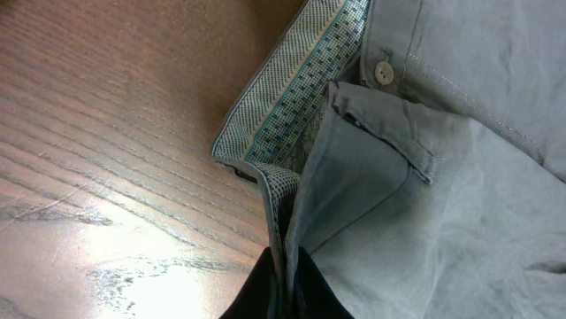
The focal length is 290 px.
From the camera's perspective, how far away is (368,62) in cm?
16.9

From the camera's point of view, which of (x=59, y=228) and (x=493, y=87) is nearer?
(x=59, y=228)

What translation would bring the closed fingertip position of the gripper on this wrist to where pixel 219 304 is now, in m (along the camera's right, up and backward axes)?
(-0.041, -0.059, -0.088)

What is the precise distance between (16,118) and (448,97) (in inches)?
9.70

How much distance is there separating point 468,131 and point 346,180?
94 millimetres

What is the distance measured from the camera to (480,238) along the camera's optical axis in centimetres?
19.9

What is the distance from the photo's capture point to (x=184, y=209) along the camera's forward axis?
17.1 cm

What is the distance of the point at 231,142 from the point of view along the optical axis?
160 mm

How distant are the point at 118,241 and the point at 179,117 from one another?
79mm

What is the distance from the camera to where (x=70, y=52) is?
0.146m

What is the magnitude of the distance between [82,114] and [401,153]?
0.589 ft

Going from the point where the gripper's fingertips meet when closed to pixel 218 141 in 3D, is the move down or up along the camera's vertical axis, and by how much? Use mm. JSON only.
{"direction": "up", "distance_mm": 44}

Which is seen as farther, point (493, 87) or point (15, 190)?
point (493, 87)

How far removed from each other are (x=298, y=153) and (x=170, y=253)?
0.097m

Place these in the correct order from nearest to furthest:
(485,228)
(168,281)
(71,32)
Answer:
1. (71,32)
2. (168,281)
3. (485,228)

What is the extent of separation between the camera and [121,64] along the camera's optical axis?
0.504ft

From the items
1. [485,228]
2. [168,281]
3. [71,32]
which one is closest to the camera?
[71,32]

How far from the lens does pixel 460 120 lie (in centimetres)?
18.5

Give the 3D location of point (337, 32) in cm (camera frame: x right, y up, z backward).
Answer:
(2.8, 7.0, -15.7)

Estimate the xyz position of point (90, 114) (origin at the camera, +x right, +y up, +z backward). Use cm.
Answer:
(-10.4, 2.4, -15.2)

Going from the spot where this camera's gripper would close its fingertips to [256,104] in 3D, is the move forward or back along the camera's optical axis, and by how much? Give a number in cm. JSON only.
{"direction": "forward", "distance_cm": 6.1}

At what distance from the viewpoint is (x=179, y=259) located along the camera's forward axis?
17.3 centimetres

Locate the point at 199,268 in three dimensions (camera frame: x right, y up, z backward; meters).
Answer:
(-0.053, -0.067, -0.177)

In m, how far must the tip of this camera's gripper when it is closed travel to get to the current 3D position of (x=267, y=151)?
0.076

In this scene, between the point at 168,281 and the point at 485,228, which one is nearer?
the point at 168,281

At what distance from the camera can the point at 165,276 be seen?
6.76 inches

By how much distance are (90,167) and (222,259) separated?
0.092 meters
